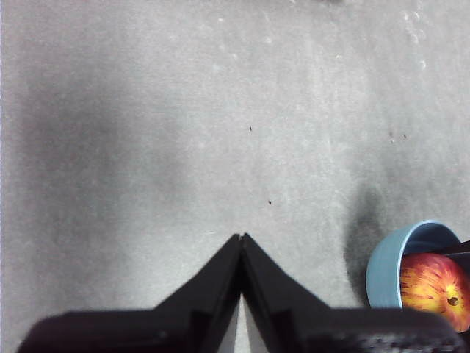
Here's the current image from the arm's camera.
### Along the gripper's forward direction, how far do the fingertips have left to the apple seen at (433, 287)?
The apple seen at (433, 287) is 12.0 centimetres ahead.

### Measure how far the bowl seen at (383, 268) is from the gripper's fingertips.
The bowl seen at (383, 268) is 20.7 centimetres away.

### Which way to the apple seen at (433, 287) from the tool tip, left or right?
It's right for the apple seen at (433, 287).

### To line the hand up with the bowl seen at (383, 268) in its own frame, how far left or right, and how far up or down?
Move 12.0 centimetres right and 10.2 centimetres down.

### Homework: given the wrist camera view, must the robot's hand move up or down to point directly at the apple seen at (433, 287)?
Nudge it down.

